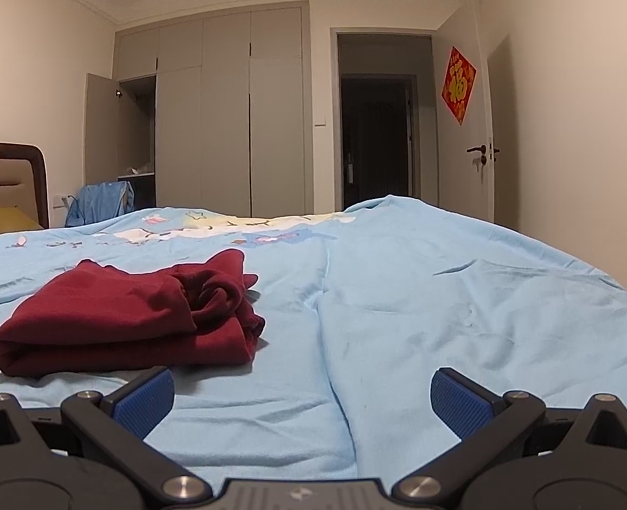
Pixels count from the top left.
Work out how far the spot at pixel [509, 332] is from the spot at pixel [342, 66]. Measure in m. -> 3.953
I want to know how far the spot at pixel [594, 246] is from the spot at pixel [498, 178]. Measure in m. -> 1.190
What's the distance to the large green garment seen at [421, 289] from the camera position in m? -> large green garment not visible
